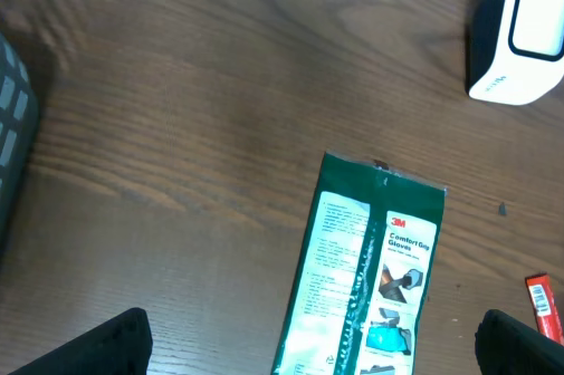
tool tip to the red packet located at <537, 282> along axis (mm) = 257
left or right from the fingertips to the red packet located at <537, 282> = right
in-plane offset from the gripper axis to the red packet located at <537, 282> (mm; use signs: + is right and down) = 258, 191
